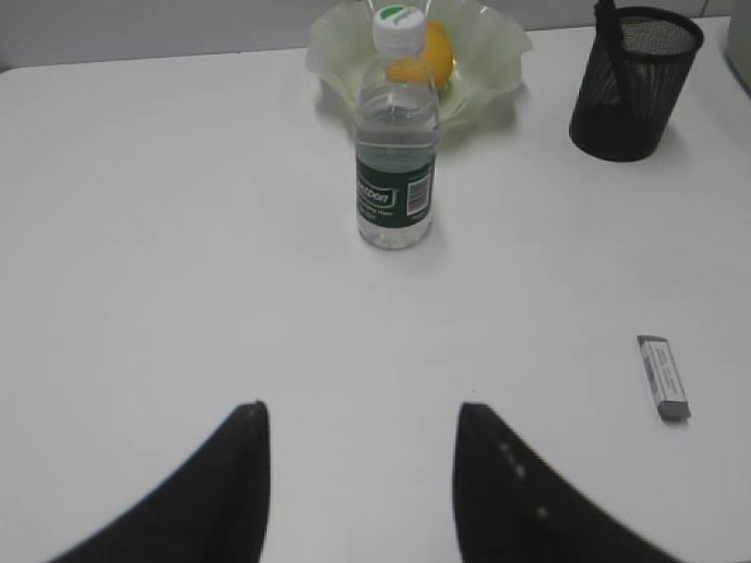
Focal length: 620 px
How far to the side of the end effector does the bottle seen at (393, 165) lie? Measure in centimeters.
2.7 right
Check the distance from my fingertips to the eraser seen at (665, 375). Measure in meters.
0.338
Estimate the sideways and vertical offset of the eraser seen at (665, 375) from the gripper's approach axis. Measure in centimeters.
19.6 right, 12.0 down
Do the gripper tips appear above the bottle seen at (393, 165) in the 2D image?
no
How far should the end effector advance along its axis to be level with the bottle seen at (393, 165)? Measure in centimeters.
32.2
